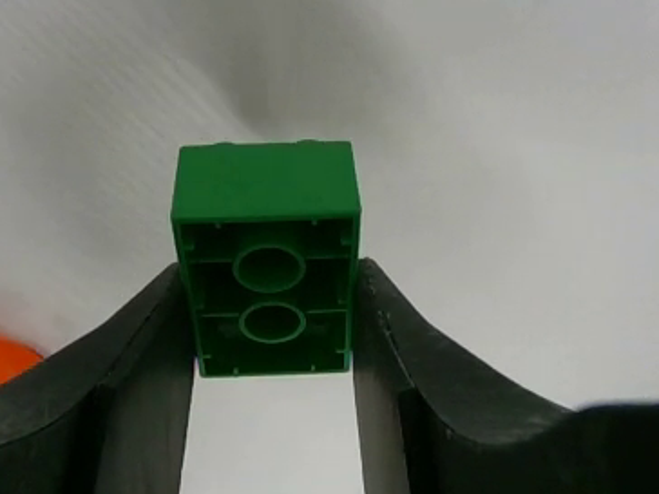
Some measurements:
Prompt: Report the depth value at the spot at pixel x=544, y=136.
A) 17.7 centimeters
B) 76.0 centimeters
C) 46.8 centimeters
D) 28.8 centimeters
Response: A

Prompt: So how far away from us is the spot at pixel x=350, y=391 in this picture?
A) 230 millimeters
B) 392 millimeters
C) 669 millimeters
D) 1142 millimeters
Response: A

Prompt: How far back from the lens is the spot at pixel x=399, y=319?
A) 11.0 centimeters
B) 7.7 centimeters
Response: A

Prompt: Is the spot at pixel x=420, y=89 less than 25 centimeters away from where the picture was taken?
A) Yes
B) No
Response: A

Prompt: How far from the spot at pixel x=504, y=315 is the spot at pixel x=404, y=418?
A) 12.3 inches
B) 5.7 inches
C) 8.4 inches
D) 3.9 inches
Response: B

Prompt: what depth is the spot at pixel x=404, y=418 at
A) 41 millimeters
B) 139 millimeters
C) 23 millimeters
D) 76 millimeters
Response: D

